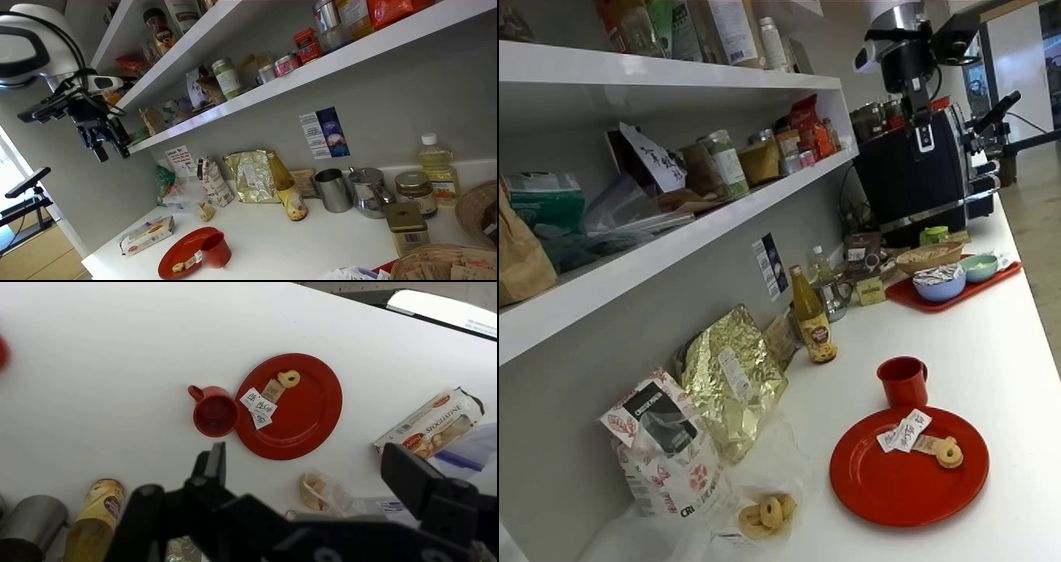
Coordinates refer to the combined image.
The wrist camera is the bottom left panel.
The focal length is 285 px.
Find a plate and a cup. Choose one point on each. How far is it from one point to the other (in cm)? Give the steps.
Plate: pixel (311, 414), depth ≈ 67.0 cm
Cup: pixel (215, 416), depth ≈ 60.5 cm
Gap in the image plane ≈ 21.7 cm
Depth gap = 67.0 - 60.5 = 6.5 cm
Distance = √(gap in the image plane² + depth gap²) = √(21.7² + 6.5²) = 22.7 cm
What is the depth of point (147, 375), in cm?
57.5
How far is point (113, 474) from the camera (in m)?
0.639
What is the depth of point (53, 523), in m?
0.599
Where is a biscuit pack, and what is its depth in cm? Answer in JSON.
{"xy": [430, 424], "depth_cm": 66.7}
